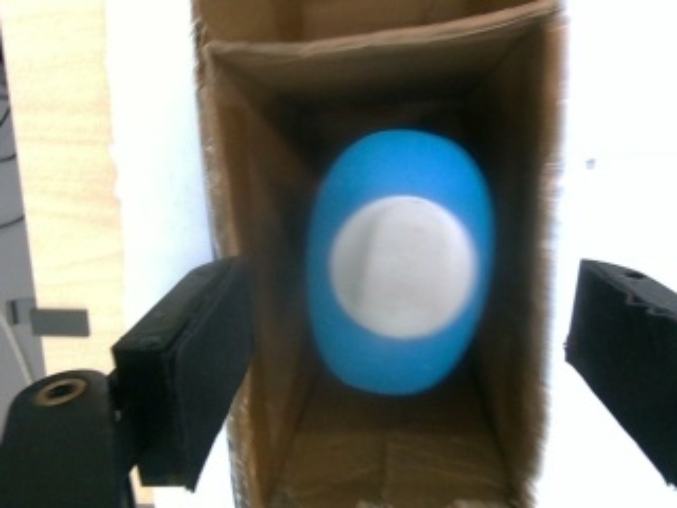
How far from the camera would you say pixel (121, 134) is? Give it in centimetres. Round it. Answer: 32 centimetres.
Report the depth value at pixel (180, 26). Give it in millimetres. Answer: 297 millimetres.
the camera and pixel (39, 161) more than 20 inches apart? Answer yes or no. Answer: No.
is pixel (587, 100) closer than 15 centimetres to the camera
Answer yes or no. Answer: No.
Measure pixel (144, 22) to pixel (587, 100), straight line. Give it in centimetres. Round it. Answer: 28 centimetres.
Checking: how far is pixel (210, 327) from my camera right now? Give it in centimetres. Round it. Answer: 8 centimetres.
